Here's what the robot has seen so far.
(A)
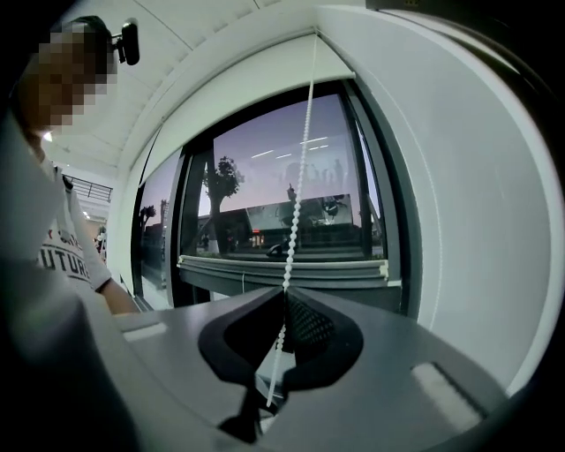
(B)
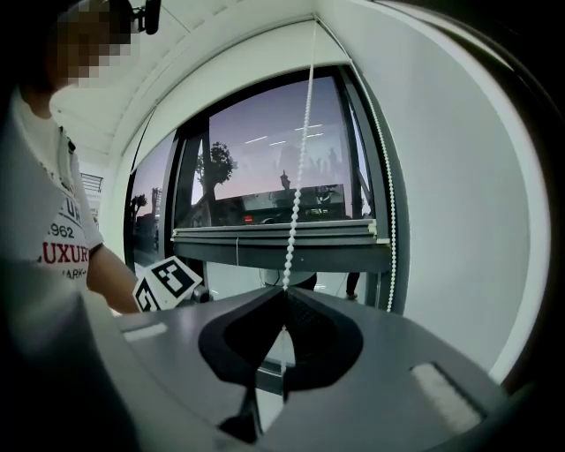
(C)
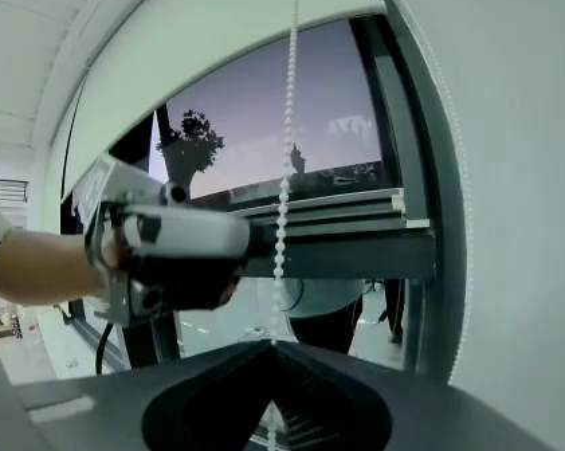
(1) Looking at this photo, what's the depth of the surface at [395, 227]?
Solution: 0.267 m
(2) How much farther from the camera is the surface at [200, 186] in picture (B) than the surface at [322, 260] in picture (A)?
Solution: 0.199 m
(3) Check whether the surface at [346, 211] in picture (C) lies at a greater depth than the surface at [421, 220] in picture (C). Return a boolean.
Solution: true
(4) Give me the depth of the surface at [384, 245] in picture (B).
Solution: 0.291 m
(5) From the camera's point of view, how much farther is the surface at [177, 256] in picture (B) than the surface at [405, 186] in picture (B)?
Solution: 0.303 m
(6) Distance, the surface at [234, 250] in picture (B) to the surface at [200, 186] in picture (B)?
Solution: 0.355 m
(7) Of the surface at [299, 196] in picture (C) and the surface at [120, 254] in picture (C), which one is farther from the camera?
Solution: the surface at [299, 196] in picture (C)
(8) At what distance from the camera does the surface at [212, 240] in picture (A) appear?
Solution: 0.494 m
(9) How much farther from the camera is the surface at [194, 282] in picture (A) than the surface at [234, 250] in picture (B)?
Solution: 0.068 m
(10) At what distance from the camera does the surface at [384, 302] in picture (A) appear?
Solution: 0.251 m
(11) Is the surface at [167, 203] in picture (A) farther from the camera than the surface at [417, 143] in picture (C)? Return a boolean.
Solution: true
